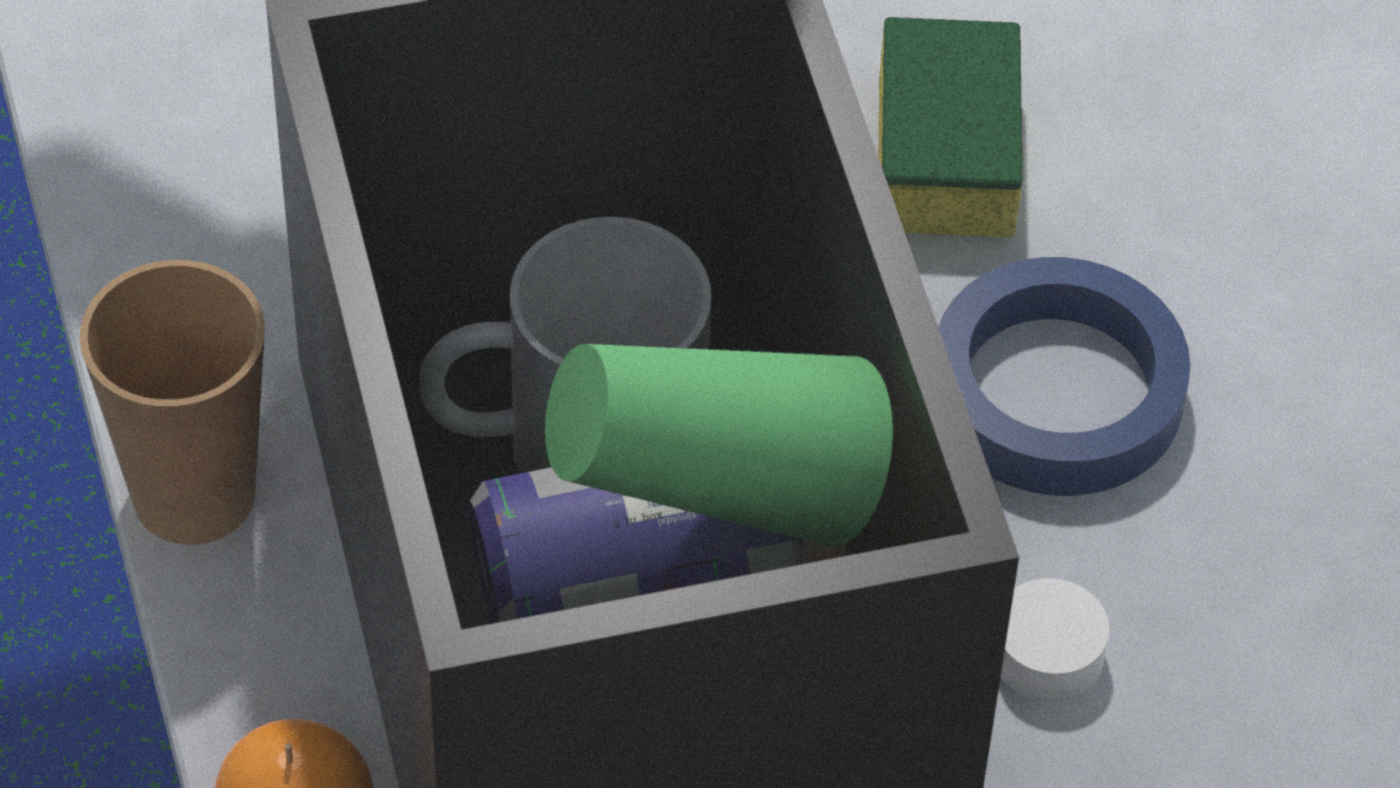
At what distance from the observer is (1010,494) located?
162.6 cm

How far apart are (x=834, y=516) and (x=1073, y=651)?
0.616 feet

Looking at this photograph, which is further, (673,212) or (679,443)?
(673,212)

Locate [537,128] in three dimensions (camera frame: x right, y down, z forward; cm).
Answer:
(-6.3, -10.2, 155.6)

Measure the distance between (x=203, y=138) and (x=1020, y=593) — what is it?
41.6cm

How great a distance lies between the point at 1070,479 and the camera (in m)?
1.617

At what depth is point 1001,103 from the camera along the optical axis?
5.574 ft

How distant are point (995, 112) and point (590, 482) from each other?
38.5cm

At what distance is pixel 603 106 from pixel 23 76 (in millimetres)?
320

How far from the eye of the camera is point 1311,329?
168.0 centimetres

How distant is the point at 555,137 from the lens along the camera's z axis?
1.563 metres

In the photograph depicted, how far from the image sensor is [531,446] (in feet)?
5.221

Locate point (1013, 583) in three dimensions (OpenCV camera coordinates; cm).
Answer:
(10.5, 6.4, 135.3)

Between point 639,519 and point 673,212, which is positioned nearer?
point 639,519

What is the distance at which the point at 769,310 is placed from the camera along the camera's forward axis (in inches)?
64.22

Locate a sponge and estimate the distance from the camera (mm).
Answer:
(952, 124), 1691 mm

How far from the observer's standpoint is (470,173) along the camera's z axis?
1.568 meters

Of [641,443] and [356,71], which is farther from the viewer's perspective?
[356,71]
